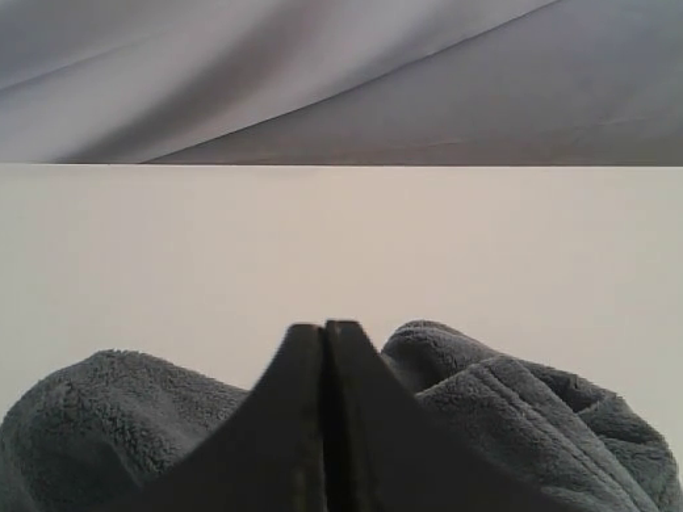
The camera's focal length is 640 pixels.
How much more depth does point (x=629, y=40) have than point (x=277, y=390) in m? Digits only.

0.978

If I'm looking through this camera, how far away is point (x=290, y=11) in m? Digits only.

1.006

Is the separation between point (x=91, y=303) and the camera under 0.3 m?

No

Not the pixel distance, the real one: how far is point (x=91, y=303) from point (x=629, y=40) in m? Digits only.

0.964

